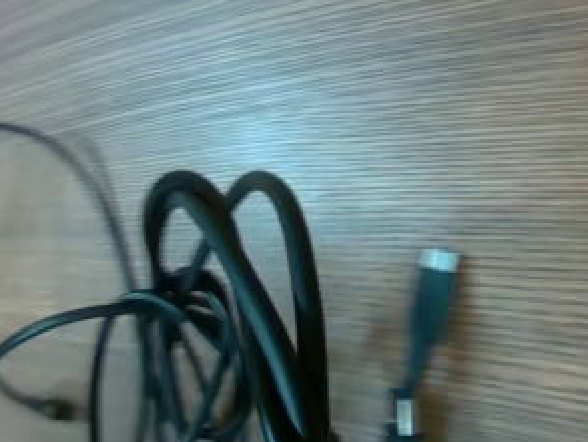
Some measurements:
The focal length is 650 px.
[request] depth from camera for the spot at pixel 536,133
[reply] About 19.8cm.
[request] So how far away from us is the spot at pixel 287,390 in this picture?
[reply] Around 8.3cm.
[request] Which one is more in the foreground, the spot at pixel 219,378 or the spot at pixel 51,392?
[reply] That would be the spot at pixel 219,378.
[request] From the camera's point of view, is the spot at pixel 53,334 or the spot at pixel 376,29 farther away?
[reply] The spot at pixel 53,334, by depth.
[request] Looking at this photo, what's the depth of the spot at pixel 554,81?
[reply] It's roughly 19.6cm from the lens.
[request] Compute the norm of the vector from the spot at pixel 51,392 to the spot at pixel 219,378.
[reply] About 13.4cm apart.
[request] How far apart are the spot at pixel 536,133 and the spot at pixel 53,334 in real space, point to point?
[reply] About 25.3cm apart.
[request] Please give distance of the spot at pixel 376,29 from the spot at pixel 554,81.
[reply] The distance is about 6.7cm.
